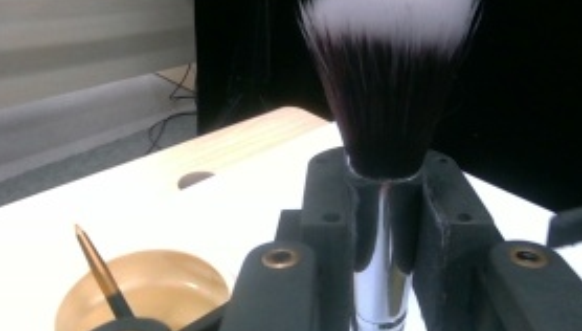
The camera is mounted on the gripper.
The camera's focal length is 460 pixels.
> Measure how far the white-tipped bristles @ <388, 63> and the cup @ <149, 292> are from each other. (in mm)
approximately 227 mm
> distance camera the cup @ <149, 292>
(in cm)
approximately 26.0 cm
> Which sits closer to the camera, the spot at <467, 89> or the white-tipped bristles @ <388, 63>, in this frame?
the white-tipped bristles @ <388, 63>
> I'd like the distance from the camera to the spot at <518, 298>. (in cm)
approximately 5.9 cm
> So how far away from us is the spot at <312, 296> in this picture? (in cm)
approximately 6.3 cm
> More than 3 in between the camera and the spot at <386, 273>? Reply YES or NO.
YES
